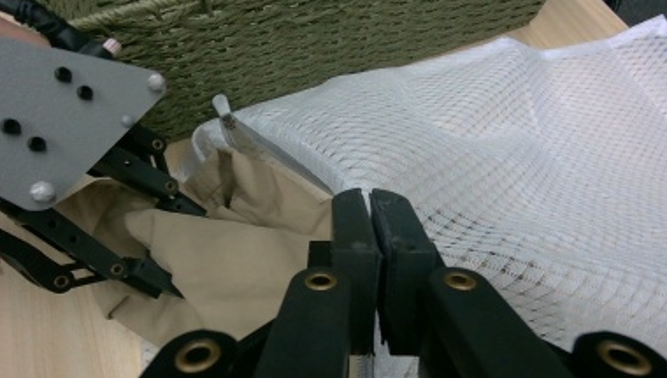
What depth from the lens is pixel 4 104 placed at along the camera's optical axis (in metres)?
0.103

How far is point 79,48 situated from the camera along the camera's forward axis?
13.5 centimetres

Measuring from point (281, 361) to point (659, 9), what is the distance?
1740 mm

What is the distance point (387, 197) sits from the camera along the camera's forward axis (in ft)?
0.345

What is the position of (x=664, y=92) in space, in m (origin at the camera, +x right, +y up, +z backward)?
(0.293, 0.085, -0.337)

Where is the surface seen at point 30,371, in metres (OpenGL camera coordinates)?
(-0.182, -0.110, -0.225)

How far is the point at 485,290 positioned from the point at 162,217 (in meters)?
0.172

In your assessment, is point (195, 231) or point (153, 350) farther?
point (153, 350)

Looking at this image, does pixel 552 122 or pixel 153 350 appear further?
pixel 552 122

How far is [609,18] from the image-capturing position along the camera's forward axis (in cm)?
37.5

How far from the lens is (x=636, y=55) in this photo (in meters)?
0.354

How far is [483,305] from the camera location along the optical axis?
0.206 ft

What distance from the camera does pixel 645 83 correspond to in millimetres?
341

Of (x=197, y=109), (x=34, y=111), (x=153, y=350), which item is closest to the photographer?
(x=34, y=111)

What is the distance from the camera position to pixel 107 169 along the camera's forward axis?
182mm

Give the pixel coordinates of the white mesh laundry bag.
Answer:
[557, 189]

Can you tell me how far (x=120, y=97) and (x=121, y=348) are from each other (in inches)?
7.03
